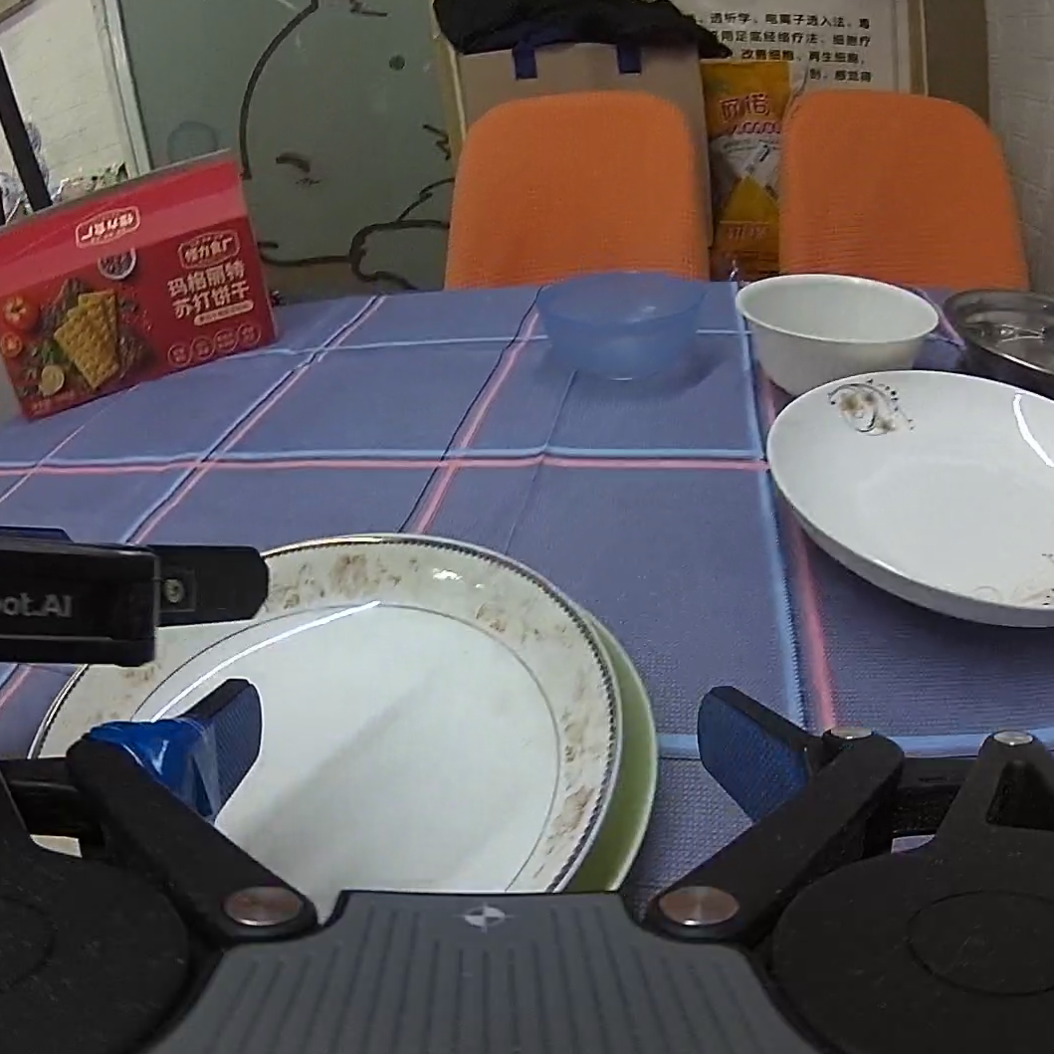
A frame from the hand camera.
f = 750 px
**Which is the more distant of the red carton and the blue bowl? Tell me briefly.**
That would be the red carton.

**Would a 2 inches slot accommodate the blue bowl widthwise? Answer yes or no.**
No

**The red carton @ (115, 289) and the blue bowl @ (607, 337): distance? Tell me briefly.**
My estimate is 14.9 inches.

